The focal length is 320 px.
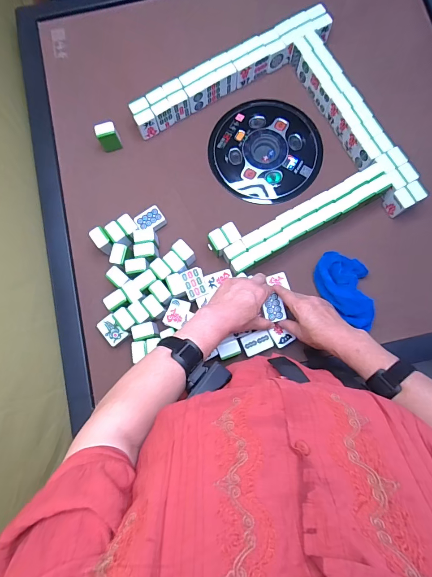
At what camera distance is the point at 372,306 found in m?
0.58

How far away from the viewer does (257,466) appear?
0.831 ft

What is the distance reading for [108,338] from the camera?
0.59m

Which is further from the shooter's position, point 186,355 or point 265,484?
point 186,355

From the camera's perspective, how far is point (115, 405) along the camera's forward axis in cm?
35.1

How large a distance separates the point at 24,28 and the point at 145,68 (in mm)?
273

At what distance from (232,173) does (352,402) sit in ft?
1.66

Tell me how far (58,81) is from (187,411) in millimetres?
750

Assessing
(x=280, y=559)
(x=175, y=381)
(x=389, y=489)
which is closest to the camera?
(x=280, y=559)

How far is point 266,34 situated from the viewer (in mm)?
657

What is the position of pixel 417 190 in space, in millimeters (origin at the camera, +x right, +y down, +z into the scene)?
(372, -180, 598)

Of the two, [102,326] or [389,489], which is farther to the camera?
[102,326]

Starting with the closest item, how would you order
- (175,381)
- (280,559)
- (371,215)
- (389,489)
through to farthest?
1. (280,559)
2. (389,489)
3. (175,381)
4. (371,215)

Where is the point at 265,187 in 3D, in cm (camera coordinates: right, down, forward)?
(10.0, -20.1, 64.6)

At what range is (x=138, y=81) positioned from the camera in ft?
2.37

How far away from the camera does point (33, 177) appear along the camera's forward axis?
0.65m

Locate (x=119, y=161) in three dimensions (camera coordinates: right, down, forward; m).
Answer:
(-0.205, -0.269, 0.685)

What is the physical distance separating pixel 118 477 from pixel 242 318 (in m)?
0.27

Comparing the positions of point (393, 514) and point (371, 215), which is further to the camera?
point (371, 215)

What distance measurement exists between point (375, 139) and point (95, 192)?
0.56 m

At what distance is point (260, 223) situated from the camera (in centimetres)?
59.9

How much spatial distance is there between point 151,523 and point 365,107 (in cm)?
73.1

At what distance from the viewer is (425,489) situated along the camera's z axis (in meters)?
0.23
